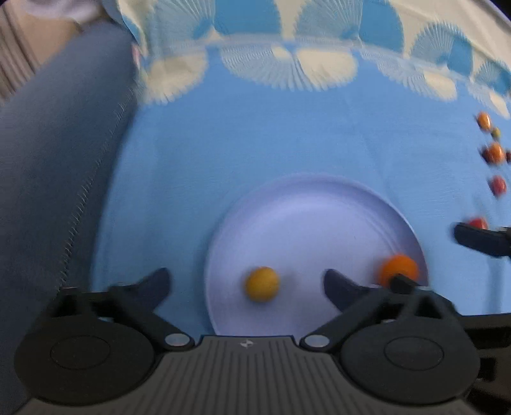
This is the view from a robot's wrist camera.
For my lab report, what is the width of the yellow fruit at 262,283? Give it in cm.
2.9 centimeters

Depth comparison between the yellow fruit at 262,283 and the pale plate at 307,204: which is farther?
the pale plate

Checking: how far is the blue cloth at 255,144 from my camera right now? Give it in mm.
293 millimeters

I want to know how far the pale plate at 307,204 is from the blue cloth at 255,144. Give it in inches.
4.4 inches

